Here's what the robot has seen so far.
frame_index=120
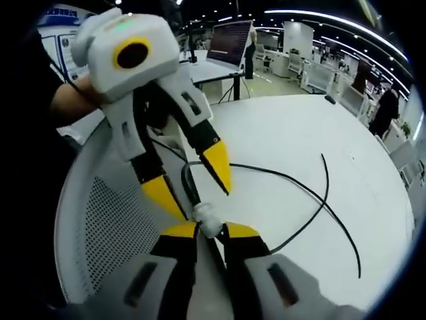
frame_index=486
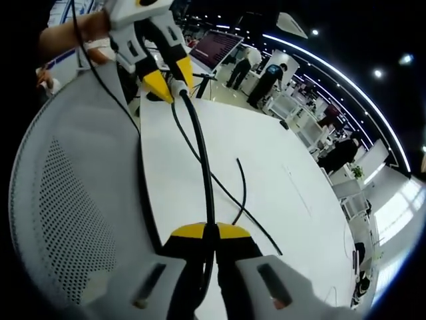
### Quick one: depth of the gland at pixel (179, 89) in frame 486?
~13.3 cm

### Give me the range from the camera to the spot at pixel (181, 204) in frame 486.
~29.6 cm

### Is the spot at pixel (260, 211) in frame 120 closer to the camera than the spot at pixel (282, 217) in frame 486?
Yes

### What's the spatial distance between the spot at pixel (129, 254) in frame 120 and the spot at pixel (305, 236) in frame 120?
~32.5 cm

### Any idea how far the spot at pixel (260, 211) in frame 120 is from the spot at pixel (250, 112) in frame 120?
~39.7 cm

